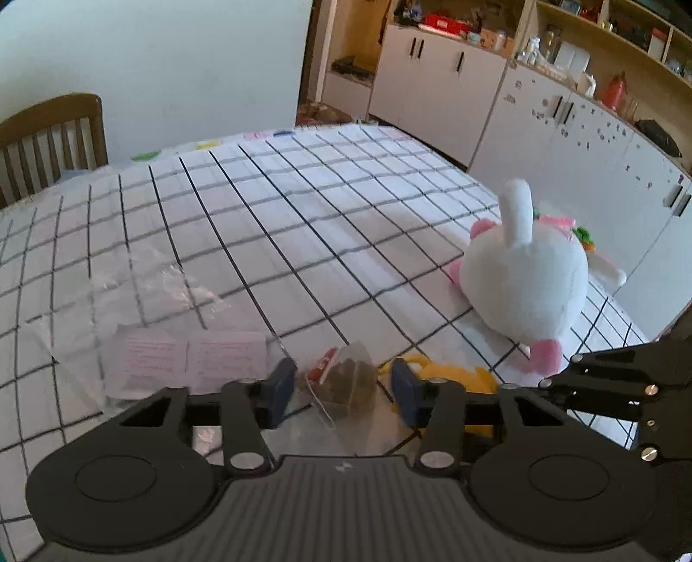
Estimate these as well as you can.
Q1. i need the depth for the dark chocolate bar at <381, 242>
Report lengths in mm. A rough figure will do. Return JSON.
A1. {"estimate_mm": null}

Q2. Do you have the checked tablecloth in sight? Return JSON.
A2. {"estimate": true}

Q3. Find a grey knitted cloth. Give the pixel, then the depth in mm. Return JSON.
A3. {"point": null, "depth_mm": null}

